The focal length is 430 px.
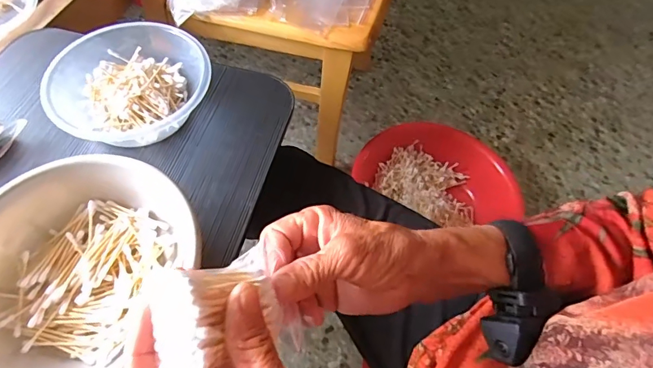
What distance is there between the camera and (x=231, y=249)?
15.95 inches

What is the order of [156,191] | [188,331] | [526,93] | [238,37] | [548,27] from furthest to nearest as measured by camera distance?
[548,27]
[526,93]
[238,37]
[156,191]
[188,331]

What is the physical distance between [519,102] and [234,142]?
3.235 feet

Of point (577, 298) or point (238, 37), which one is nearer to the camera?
point (577, 298)

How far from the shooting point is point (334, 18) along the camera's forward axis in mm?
688

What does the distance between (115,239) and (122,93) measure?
168 mm

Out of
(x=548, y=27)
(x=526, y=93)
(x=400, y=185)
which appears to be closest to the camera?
(x=400, y=185)

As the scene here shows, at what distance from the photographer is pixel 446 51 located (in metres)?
1.308

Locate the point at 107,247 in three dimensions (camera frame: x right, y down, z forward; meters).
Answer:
(-0.195, 0.056, 0.369)

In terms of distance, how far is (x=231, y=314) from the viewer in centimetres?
21.3

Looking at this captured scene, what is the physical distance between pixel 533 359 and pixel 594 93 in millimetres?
1180

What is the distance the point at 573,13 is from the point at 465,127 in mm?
644

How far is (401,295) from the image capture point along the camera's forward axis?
31.0 centimetres

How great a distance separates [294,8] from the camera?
0.685 meters

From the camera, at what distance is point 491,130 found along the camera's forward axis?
1147 mm

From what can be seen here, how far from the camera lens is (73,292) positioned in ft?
1.143

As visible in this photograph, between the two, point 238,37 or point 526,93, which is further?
point 526,93

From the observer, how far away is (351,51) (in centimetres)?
68.9

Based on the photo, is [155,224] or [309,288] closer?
[309,288]

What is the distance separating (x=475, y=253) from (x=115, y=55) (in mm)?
430

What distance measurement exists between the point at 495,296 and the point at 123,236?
31.3 cm

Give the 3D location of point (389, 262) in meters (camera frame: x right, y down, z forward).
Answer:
(0.040, 0.051, 0.290)

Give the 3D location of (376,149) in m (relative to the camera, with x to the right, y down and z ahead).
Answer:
(0.113, -0.082, 1.002)
